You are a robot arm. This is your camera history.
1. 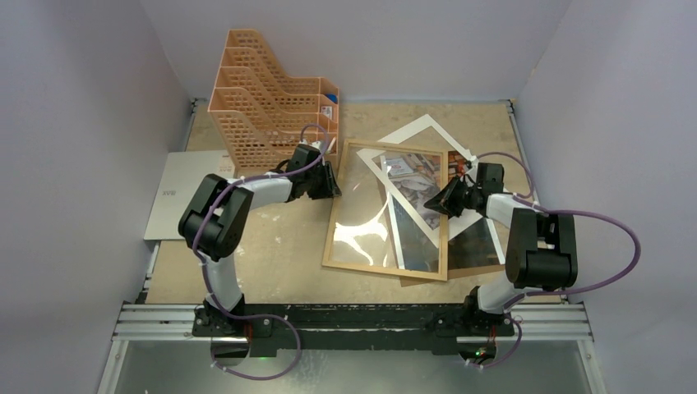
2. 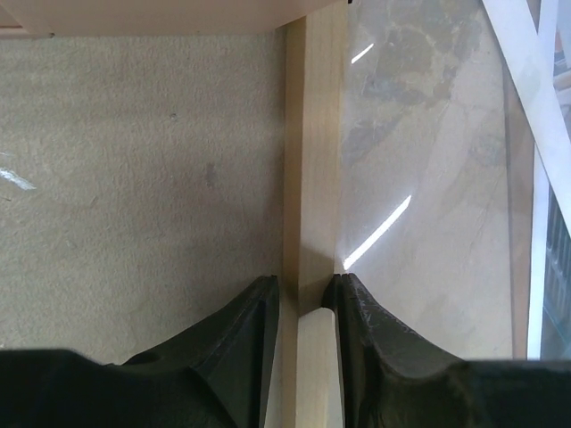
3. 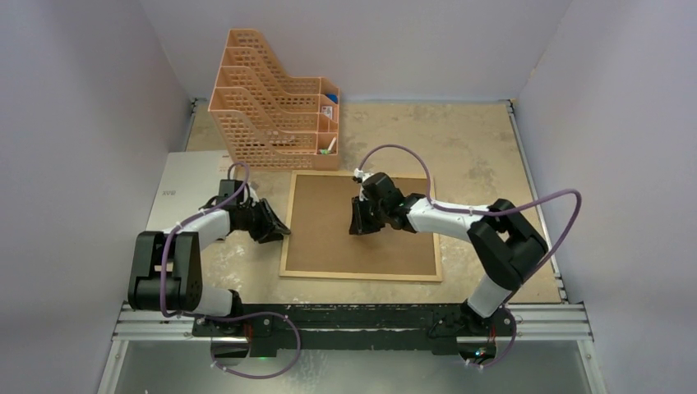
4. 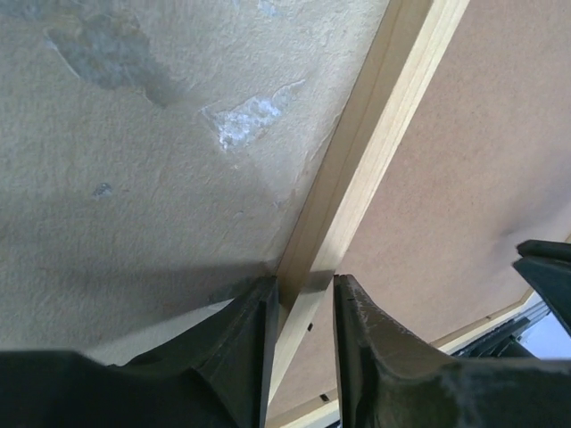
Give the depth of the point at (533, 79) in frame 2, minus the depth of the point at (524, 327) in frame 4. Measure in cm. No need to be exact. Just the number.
-40
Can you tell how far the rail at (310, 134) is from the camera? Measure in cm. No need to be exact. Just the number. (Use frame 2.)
14
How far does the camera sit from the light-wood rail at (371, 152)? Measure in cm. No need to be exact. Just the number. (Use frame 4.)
12
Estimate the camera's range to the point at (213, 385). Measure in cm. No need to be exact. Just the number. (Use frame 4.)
6
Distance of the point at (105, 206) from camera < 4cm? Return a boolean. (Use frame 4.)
false
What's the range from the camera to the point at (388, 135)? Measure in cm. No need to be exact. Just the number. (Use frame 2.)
16
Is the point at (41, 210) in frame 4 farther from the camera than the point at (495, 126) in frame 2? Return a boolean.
false
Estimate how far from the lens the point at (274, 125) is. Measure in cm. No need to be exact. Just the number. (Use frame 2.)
14
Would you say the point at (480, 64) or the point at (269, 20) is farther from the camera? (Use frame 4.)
point at (480, 64)
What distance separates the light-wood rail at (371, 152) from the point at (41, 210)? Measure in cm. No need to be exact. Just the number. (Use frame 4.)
9
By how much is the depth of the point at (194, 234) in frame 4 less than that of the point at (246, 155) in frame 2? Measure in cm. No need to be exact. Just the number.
2
